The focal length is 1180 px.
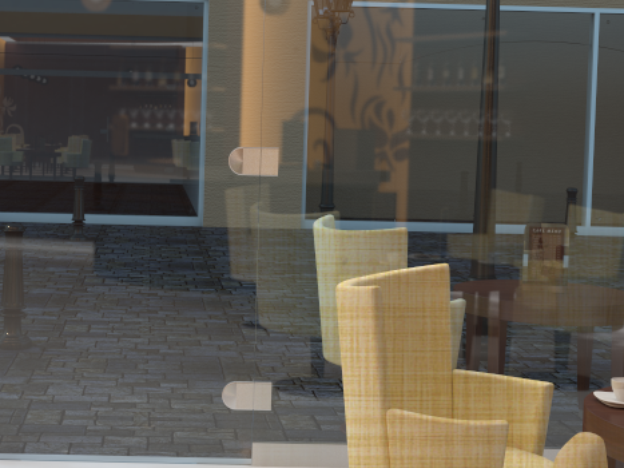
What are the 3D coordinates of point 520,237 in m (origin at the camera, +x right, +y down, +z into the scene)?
(0.88, 0.01, 5.18)

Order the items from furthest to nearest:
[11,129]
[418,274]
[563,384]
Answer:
[563,384]
[11,129]
[418,274]

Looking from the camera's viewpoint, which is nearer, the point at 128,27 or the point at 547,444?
the point at 128,27

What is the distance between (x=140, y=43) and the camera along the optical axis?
4888 millimetres

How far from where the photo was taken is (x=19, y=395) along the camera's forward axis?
4958mm

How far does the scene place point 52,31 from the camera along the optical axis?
483 centimetres

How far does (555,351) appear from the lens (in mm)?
5248

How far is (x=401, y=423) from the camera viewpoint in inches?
131

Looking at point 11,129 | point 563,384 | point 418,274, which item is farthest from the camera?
point 563,384

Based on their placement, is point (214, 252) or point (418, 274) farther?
point (214, 252)

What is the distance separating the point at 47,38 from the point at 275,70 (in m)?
0.97

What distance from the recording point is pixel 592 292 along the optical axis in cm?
525

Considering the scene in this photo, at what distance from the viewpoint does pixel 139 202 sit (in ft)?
16.2

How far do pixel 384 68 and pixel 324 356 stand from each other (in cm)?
124

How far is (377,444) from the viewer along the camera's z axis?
340 centimetres

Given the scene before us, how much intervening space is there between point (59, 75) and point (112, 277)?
2.89 feet

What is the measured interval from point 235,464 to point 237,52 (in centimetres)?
175

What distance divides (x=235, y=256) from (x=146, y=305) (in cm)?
43

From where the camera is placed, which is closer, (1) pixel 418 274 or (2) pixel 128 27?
(1) pixel 418 274

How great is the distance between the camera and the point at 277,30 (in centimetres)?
496

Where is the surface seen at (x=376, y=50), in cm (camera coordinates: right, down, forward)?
(27, -77, 502)

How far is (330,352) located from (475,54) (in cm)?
140

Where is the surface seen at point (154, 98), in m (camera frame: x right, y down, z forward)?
(-0.66, -0.57, 4.92)
